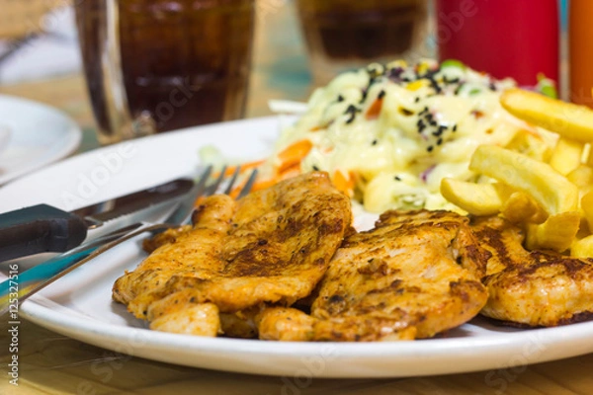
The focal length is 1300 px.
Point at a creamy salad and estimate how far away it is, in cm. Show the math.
Pixel: (402, 129)
Edge pixels: (268, 161), (543, 131)
Span in pixels = √((543 − 268)² + (161 − 131)²) = 277 px
Actual span ≈ 12.9 cm
Depth = focal length × actual span / span in pixels = 1300 × 12.9 / 277 = 60.5 cm
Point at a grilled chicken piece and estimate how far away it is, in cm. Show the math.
Pixel: (243, 253)
Edge pixels: (117, 300), (350, 207)
Span in pixels = √((350 − 117)² + (300 − 207)²) = 251 px
Actual span ≈ 8.8 cm
Depth = focal length × actual span / span in pixels = 1300 × 8.8 / 251 = 45.6 cm
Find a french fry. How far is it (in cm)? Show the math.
Pixel: (527, 178)
Edge pixels: (475, 151), (577, 202)
Span in pixels = √((577 − 475)² + (202 − 151)²) = 114 px
Actual span ≈ 4.2 cm
Depth = focal length × actual span / span in pixels = 1300 × 4.2 / 114 = 47.9 cm
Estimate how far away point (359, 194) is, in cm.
60.8
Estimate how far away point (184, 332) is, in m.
0.41
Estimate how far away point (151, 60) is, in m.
0.75
